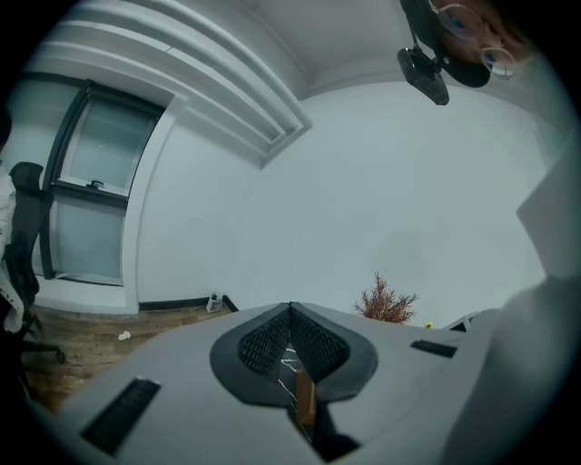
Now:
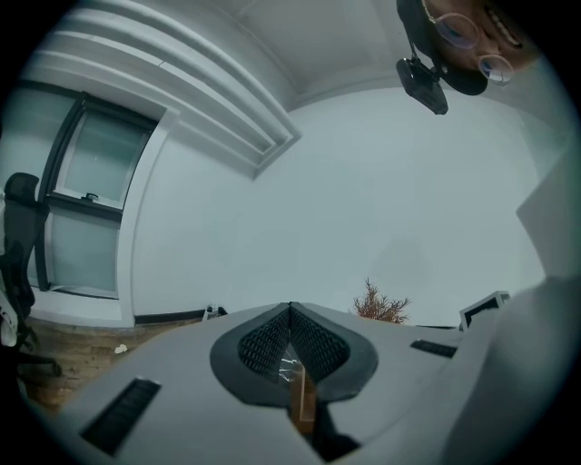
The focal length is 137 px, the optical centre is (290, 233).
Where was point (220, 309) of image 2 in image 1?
[224, 297]
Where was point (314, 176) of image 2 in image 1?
[324, 167]
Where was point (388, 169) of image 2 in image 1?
[401, 163]
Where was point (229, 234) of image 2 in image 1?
[235, 223]
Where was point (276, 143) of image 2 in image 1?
[285, 132]
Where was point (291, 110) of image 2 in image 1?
[302, 99]
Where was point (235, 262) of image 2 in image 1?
[241, 251]
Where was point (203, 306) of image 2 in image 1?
[208, 294]
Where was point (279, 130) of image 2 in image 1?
[289, 119]
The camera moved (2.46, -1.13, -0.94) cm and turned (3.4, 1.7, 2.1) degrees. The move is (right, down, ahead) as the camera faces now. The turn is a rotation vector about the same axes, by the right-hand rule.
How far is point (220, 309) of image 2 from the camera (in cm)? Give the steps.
Same point in image 1: (224, 297)
Lens distortion: too large to triangulate
Estimated depth ≈ 136.7 cm
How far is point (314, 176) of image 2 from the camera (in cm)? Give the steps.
Same point in image 1: (324, 167)
Lens distortion: small
With the camera's turn undone = (324, 167) rotated by (-3.4, -1.7, -2.1) degrees = (317, 176)
Disparity in x = 317 − 314 = 3 px, too small to triangulate
Estimated depth ≈ 96.1 cm
